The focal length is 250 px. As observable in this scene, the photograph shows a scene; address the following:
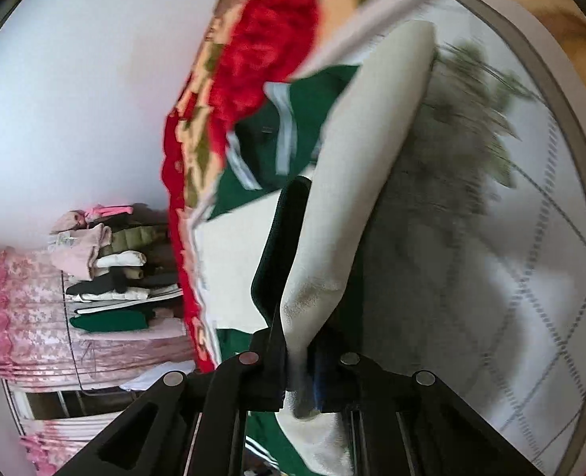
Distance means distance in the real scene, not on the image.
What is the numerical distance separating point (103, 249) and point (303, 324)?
5.900 ft

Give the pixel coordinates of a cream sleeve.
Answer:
[339,215]

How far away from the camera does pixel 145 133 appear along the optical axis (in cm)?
101.4

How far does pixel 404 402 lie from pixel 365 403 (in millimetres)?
14

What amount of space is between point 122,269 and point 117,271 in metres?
0.038

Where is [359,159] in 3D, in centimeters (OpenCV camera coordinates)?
(2.1, -2.6, 7.4)

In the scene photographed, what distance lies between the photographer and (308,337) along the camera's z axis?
0.275 feet

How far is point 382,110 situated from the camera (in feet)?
0.231

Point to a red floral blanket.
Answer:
[260, 56]

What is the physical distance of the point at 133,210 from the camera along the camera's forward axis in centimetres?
159.3

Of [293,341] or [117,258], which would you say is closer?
[293,341]

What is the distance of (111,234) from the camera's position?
1.362 meters

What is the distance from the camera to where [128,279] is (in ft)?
4.573

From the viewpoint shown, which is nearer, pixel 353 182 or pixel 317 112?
pixel 353 182

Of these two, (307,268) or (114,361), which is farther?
(114,361)

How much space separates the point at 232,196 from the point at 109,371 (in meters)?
1.948

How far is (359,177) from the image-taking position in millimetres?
75

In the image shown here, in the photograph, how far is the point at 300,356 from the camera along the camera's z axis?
0.084 metres

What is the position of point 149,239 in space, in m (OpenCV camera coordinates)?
(-1.008, 0.008, 1.508)

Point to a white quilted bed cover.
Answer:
[519,255]
